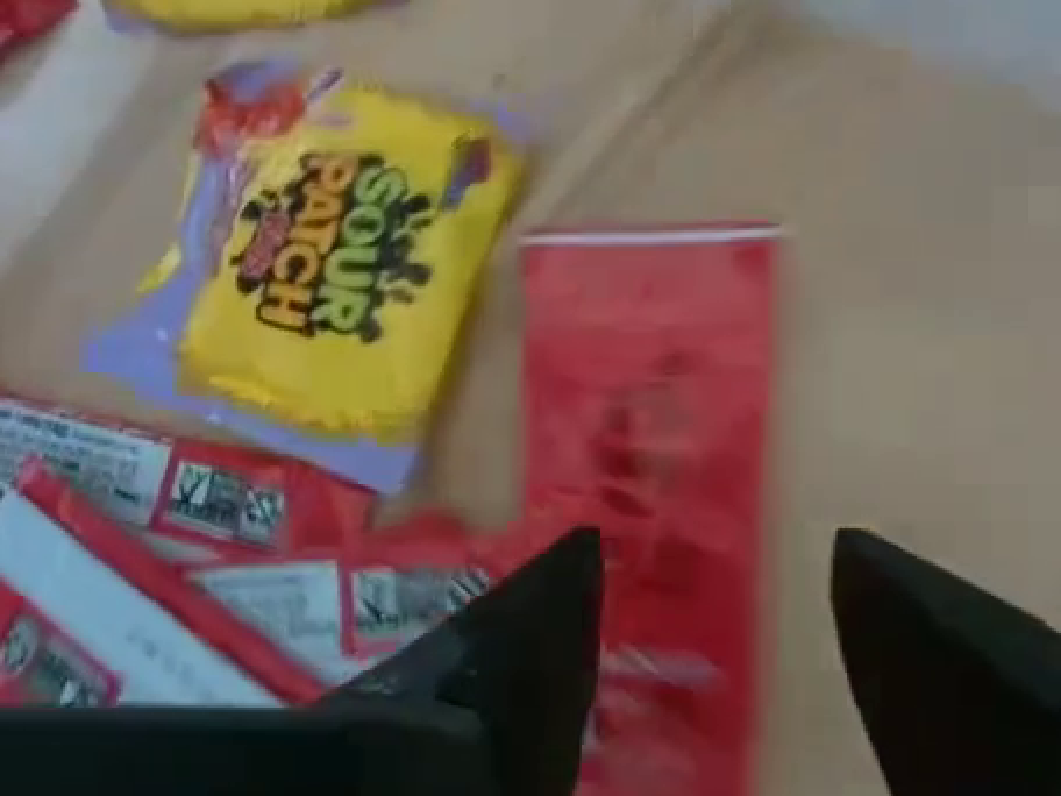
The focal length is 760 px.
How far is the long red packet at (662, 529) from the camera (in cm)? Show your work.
Physical span ≈ 4.7 cm
Endpoints: (509, 522), (760, 535)
Apparent span = √((760 − 509)² + (535 − 522)²) = 251 px
Distance from the camera = focal length × physical span / apparent span = 760 × 4.7 / 251 = 14.2 cm
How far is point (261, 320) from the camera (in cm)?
15.5
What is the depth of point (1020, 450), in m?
0.125
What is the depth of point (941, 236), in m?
0.132
